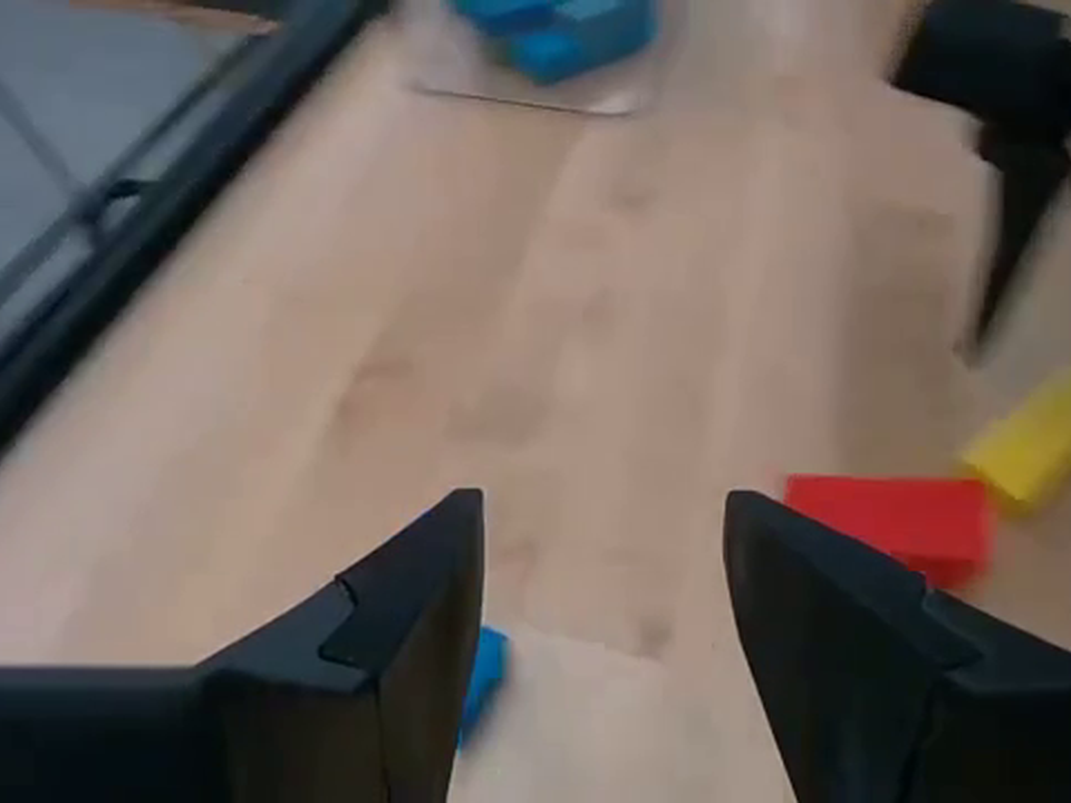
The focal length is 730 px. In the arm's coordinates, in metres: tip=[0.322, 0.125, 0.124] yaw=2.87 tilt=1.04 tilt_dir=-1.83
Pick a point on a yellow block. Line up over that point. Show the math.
Yellow block: pixel (1031, 449)
Going straight down, the gripper lands at: (581, 757)
Error right in the picture: about 0.161 m
Error up in the picture: about 0.095 m
Picture right, in the arm's axes = (cos(yaw), sin(yaw)) = (cos(2.87), sin(2.87)) = (-0.963, 0.268)
Picture up, in the arm's axes = (-sin(yaw), cos(yaw)) = (-0.268, -0.963)
Move = error right * picture right + error up * picture up = 0.161 * (-0.963, 0.268) + 0.095 * (-0.268, -0.963) = (-0.181, -0.048) m
Target = tip + move = (0.322, 0.125) + (-0.181, -0.048) = (0.141, 0.077) m
Length of the move = sqrt((-0.181)^2 + (-0.048)^2) = 0.187 m
Already lined up (within 0.02 m)? 0.187 >= 0.02, so no
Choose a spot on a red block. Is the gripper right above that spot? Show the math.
Red block: pixel (922, 520)
Going straight down, the gripper lands at: (581, 757)
Error right in the picture: about 0.111 m
Error up in the picture: about 0.065 m
Picture right, in the arm's axes = (cos(yaw), sin(yaw)) = (cos(2.87), sin(2.87)) = (-0.963, 0.268)
Picture up, in the arm's axes = (-sin(yaw), cos(yaw)) = (-0.268, -0.963)
Move = error right * picture right + error up * picture up = 0.111 * (-0.963, 0.268) + 0.065 * (-0.268, -0.963) = (-0.124, -0.033) m
Target = tip + move = (0.322, 0.125) + (-0.124, -0.033) = (0.198, 0.092) m
Length of the move = sqrt((-0.124)^2 + (-0.033)^2) = 0.128 m
Lined up (within 0.02 m)? 0.128 >= 0.02, so no
